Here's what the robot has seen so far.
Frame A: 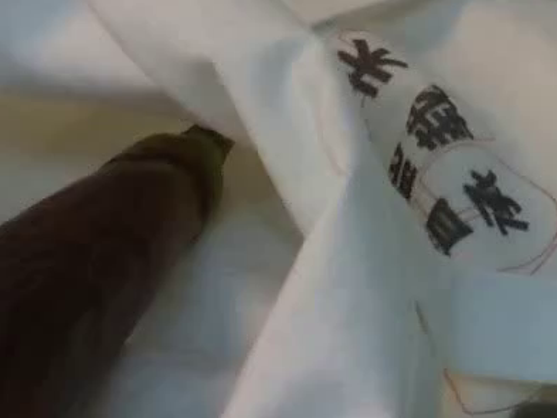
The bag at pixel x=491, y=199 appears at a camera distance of 36.0 centimetres.
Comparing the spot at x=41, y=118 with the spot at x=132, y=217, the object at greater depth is the spot at x=41, y=118.
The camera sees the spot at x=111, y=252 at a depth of 29.6 centimetres.
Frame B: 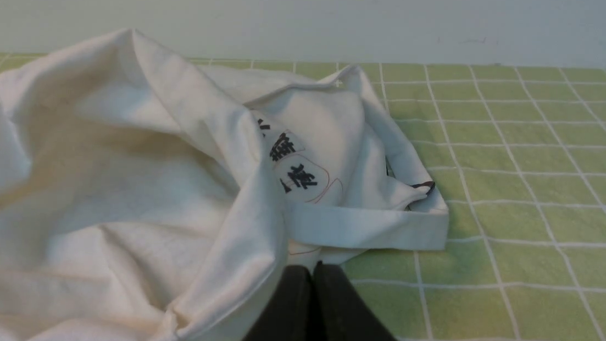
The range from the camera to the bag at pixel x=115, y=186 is 32.8 centimetres.
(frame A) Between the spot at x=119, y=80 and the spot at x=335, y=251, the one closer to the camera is the spot at x=335, y=251.
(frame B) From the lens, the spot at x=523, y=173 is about 45.4 centimetres away.
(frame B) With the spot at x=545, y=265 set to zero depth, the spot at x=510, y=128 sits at 13.8 centimetres.
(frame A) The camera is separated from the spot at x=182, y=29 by 27.8 centimetres.
